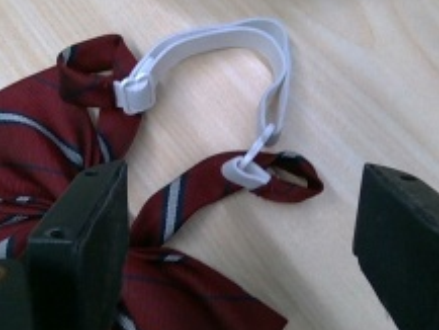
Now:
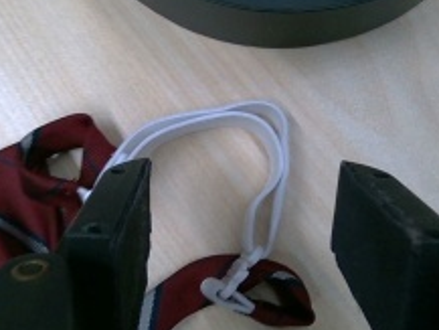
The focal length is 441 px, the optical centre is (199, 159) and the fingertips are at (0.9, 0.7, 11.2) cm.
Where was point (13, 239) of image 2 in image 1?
[50, 142]
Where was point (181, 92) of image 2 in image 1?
[193, 21]
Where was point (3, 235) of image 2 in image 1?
[41, 137]
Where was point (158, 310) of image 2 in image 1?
[184, 195]
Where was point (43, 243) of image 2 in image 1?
[76, 150]
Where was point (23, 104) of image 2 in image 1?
[57, 37]
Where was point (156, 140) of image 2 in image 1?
[175, 49]
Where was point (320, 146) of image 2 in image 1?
[315, 59]
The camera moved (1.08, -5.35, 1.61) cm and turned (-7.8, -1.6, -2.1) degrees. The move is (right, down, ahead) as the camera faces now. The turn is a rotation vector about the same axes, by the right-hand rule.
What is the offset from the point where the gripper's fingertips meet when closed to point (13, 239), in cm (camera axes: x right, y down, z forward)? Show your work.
Same point in image 1: (50, 142)
Lens distortion: small
With the camera's turn undone = (50, 142) rotated by (7.8, 1.6, 2.1) degrees = (63, 76)
Parallax in y = 76 - 239 = -163 px
Pixels from centre = 76 - 159 = -83 px
Depth = (focal length * move down - pixels from centre * move ahead) / parallax = (441 * (-5.35) - (-83) * 1.61) / (-163) = (-2359.35 - (-133.63)) / (-163) = -2225.72 / (-163) = 13.7 cm
Right of the camera = (x - centre x) * depth / focal length = (13 - 199) * 13.7 / 441 = -5.8 cm
Down from the camera = (y - centre y) * depth / focal length = (239 - 159) * 13.7 / 441 = 2.5 cm
Offset = (right, down, depth) - fingertips = (-5.8, 2.5, 13.7) - (0.9, 0.7, 11.2) = (-6.7, 1.8, 2.5) cm
Between the fingers? no
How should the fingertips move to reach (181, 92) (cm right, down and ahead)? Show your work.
Same point in image 1: (193, 21)
Lens distortion: small
With the camera's turn undone = (193, 21) rotated by (7.8, 1.6, 2.1) degrees = (212, -48)
Parallax in y = -48 - 92 = -140 px
Pixels from centre = -48 - 159 = -207 px
Depth = (focal length * move down - pixels from centre * move ahead) / parallax = (441 * (-5.35) - (-207) * 1.61) / (-140) = (-2359.35 - (-333.27)) / (-140) = -2026.08 / (-140) = 14.5 cm
Right of the camera = (x - centre x) * depth / focal length = (181 - 199) * 14.5 / 441 = -0.6 cm
Down from the camera = (y - centre y) * depth / focal length = (92 - 159) * 14.5 / 441 = -2.2 cm
Offset = (right, down, depth) - fingertips = (-0.6, -2.2, 14.5) - (0.9, 0.7, 11.2) = (-1.5, -2.9, 3.3) cm
Between the fingers? no
